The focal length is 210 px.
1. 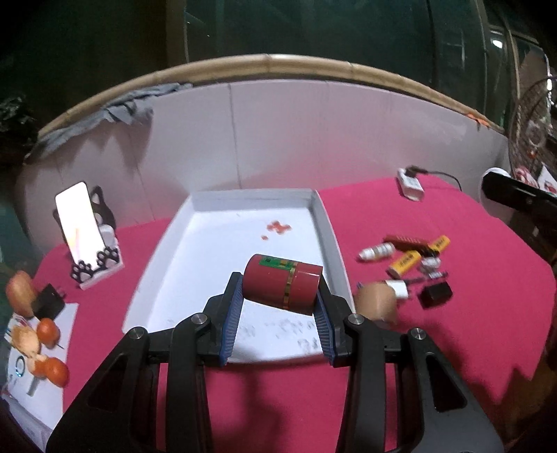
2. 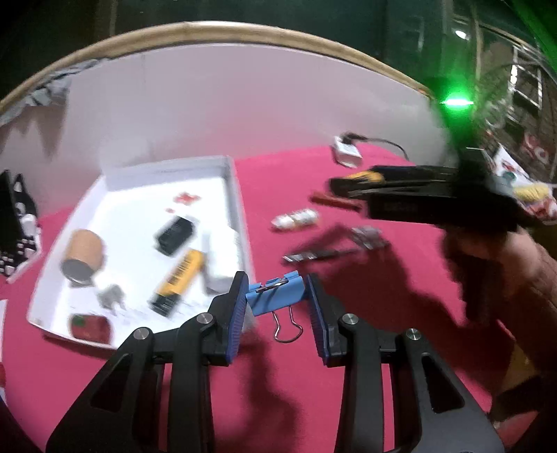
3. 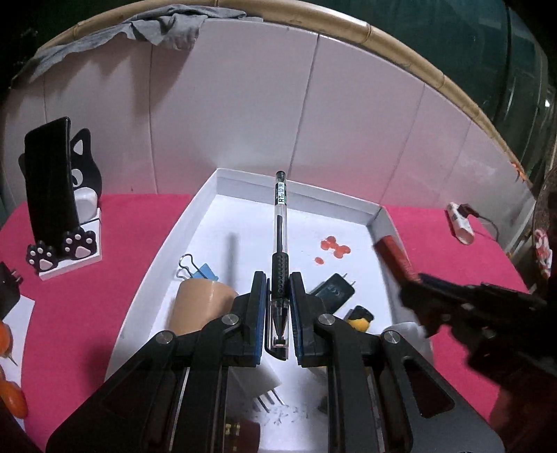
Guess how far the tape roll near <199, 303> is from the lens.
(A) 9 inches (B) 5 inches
(B) 5 inches
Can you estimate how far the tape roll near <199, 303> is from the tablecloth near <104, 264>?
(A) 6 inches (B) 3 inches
(A) 6 inches
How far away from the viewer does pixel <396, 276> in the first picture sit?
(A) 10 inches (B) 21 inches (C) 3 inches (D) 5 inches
(A) 10 inches
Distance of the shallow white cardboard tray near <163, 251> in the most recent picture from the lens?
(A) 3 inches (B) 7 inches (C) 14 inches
(B) 7 inches
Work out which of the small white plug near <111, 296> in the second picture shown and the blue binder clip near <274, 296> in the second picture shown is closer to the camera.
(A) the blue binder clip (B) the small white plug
(A) the blue binder clip
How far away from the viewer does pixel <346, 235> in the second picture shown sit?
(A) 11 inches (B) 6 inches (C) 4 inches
(A) 11 inches
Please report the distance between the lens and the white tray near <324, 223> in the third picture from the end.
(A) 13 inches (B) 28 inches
(A) 13 inches
